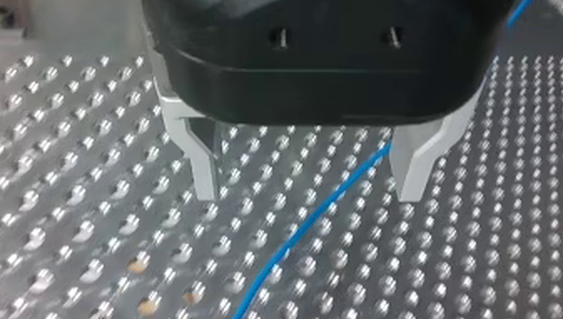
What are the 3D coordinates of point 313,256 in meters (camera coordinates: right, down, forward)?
(0.016, 0.050, 0.259)

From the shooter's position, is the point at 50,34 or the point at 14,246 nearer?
the point at 14,246

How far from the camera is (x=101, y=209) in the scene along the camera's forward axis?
23.5cm

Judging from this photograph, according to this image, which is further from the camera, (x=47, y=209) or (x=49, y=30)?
(x=49, y=30)

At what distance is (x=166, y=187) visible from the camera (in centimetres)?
25.5

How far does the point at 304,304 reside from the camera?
0.792 ft

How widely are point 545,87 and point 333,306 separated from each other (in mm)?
327

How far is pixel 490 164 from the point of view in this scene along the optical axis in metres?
0.359

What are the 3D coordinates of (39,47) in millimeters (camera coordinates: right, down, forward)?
(-136, -63, 283)

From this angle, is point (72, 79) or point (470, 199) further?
point (470, 199)

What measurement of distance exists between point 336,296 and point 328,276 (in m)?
0.011

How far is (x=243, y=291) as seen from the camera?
23.4cm

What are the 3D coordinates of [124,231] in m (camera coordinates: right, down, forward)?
(-0.072, 0.033, 0.232)

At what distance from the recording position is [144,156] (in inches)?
10.32

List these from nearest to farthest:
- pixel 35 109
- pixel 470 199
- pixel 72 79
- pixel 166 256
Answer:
pixel 166 256 < pixel 35 109 < pixel 72 79 < pixel 470 199

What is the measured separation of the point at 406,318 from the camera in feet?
0.837

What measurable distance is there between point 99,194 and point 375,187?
0.157 meters

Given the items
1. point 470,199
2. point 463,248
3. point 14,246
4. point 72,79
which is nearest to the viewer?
point 14,246

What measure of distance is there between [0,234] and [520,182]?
32.0 cm

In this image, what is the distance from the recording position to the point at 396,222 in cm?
29.4

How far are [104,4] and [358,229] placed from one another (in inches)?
8.39

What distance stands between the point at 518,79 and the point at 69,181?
1.259 feet

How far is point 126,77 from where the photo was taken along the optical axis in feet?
0.958
